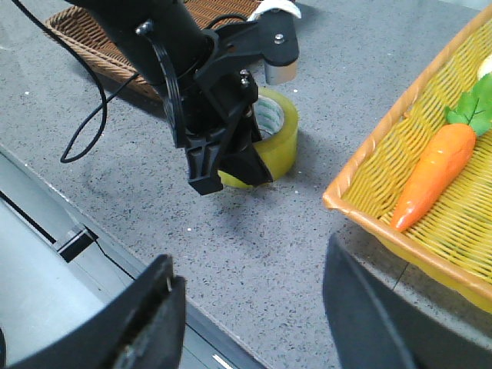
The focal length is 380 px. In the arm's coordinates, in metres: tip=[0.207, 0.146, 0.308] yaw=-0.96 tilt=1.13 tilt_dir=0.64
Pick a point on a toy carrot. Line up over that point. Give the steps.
Toy carrot: pixel (448, 151)
Where the gripper would land: below the picture
Gap right in the picture ≈ 0.176 m
Gap up in the picture ≈ 0.201 m
Picture right, in the arm's axes = (cos(yaw), sin(yaw)) = (cos(-0.96), sin(-0.96)) = (0.574, -0.819)
Picture up, in the arm's axes = (-sin(yaw), cos(yaw)) = (0.819, 0.574)
Move = gap right * picture right + gap up * picture up = 0.176 * (0.574, -0.819) + 0.201 * (0.819, 0.574) = (0.266, -0.029) m
Goal = tip + move = (0.207, 0.146) + (0.266, -0.029) = (0.473, 0.117) m
Length of the move = sqrt(0.266^2 + (-0.029)^2) = 0.268 m
Lined up before the move (within 0.02 m)? 0.268 >= 0.02, so no
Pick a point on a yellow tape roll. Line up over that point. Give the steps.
Yellow tape roll: pixel (275, 111)
Where the gripper would land: below the picture
Gap right in the picture ≈ 0.022 m
Gap up in the picture ≈ 0.276 m
Picture right, in the arm's axes = (cos(yaw), sin(yaw)) = (cos(-0.96), sin(-0.96)) = (0.574, -0.819)
Picture up, in the arm's axes = (-sin(yaw), cos(yaw)) = (0.819, 0.574)
Move = gap right * picture right + gap up * picture up = 0.022 * (0.574, -0.819) + 0.276 * (0.819, 0.574) = (0.239, 0.140) m
Goal = tip + move = (0.207, 0.146) + (0.239, 0.140) = (0.446, 0.286) m
Length of the move = sqrt(0.239^2 + 0.140^2) = 0.277 m
Lined up before the move (within 0.02 m)? 0.277 >= 0.02, so no
